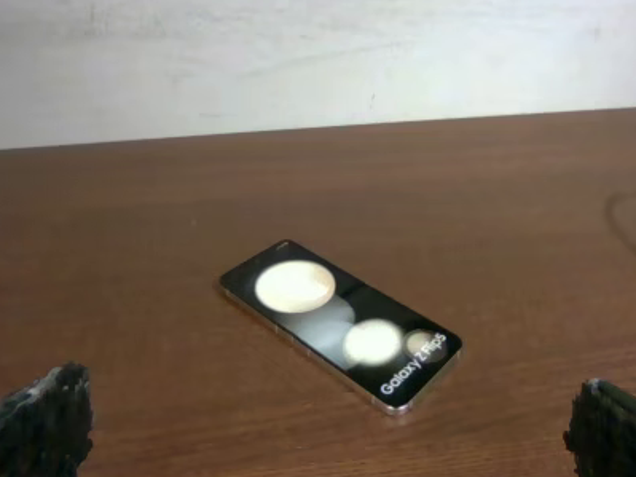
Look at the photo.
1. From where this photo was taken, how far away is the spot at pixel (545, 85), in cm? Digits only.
62.1
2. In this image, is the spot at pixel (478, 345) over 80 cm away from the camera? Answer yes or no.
no
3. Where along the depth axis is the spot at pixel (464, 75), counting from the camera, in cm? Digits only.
60.5
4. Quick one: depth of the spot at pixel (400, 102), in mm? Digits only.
617
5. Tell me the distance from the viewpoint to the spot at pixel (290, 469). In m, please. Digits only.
0.266
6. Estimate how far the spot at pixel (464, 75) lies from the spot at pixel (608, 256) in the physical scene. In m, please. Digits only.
0.299
